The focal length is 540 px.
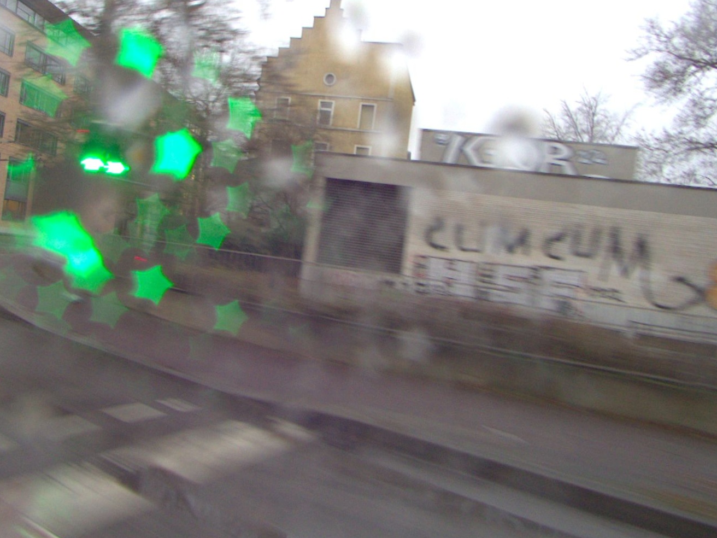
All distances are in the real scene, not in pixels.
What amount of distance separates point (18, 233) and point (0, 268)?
41.1 m

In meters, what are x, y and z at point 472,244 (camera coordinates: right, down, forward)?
(3.72, -0.81, 18.42)

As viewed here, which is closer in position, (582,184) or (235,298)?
(235,298)

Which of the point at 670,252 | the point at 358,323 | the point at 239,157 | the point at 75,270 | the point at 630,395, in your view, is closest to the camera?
the point at 630,395

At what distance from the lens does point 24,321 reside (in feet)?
26.7

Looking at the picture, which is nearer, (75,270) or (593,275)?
(75,270)

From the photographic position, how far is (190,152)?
39.0 ft

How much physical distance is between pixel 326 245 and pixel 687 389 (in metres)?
13.5

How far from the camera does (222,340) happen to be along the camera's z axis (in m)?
8.58

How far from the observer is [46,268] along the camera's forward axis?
13113 mm

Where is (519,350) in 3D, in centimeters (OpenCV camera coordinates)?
(220, 108, 783)

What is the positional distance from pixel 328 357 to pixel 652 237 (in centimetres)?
1390

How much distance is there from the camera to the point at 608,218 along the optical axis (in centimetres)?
1809

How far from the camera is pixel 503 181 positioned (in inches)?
723

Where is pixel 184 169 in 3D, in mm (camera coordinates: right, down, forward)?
(-4000, -2201, 12018)

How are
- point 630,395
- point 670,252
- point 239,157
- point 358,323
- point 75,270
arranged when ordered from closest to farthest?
point 630,395 < point 358,323 < point 75,270 < point 239,157 < point 670,252

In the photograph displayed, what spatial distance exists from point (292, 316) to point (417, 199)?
1106cm

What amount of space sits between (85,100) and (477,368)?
30.5 feet

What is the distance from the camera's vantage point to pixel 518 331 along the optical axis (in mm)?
7819

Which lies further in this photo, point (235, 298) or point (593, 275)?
point (593, 275)

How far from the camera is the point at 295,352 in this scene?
27.1 ft

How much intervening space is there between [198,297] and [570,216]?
13264mm

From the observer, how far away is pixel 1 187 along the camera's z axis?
149ft
